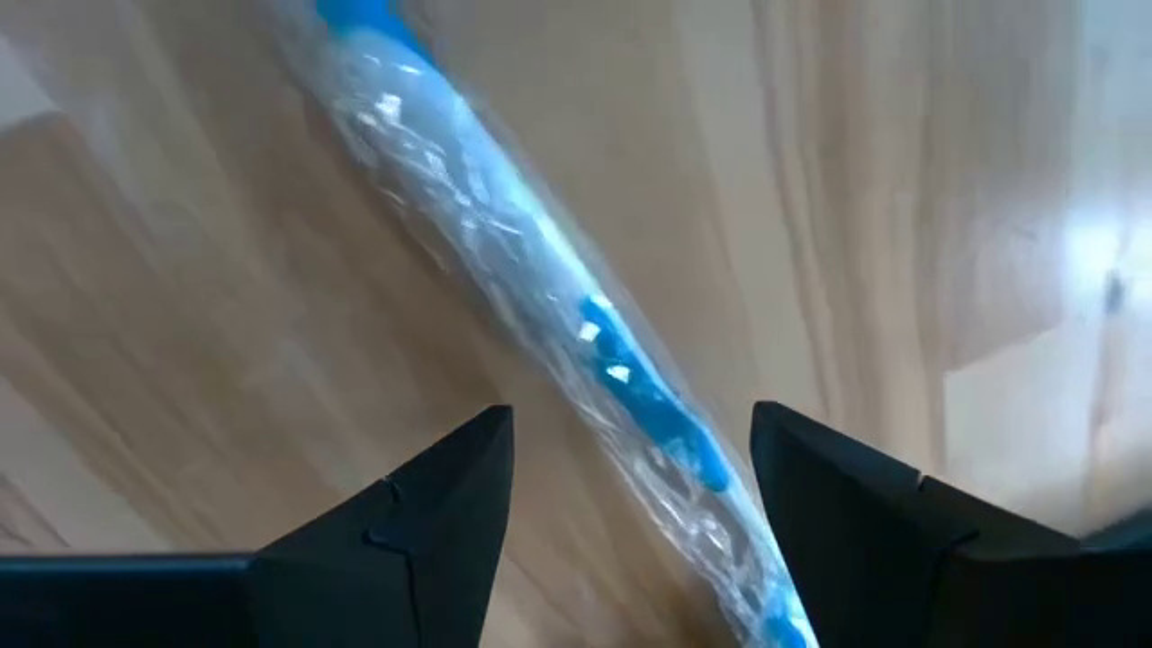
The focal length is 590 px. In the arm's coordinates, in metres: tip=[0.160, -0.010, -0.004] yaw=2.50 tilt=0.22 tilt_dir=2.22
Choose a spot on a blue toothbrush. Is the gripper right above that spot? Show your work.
Blue toothbrush: at (645, 393)
Where the gripper would land: (632, 399)
Offset right in the image ≈ 0.002 m
Offset up in the image ≈ 0.001 m
Image right, in the arm's axes = (cos(yaw), sin(yaw)) = (cos(2.50), sin(2.50)) = (-0.801, 0.598)
Image up, in the arm's axes = (-sin(yaw), cos(yaw)) = (-0.598, -0.801)
Move = offset right · image right + offset up · image up = 0.002 · (-0.801, 0.598) + 0.001 · (-0.598, -0.801) = (-0.002, 0.000) m
New position = tip + move = (0.160, -0.010) + (-0.002, 0.000) = (0.158, -0.010) m
Distance to move = √((-0.002)² + 0.000²) = 0.002 m
Lined up (within 0.02 m)? 0.002 < 0.02, so yes
